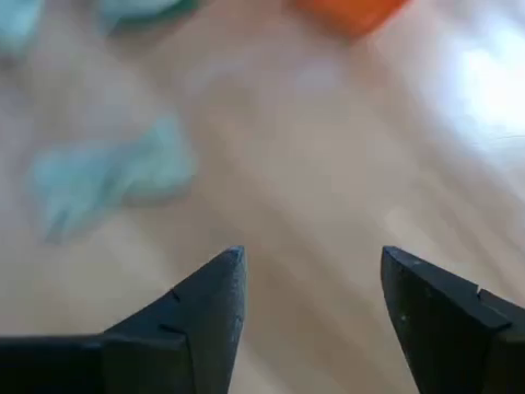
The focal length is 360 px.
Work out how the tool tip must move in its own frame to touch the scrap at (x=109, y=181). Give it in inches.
Left 3.3 inches, up 0.4 inches, forward 1.9 inches
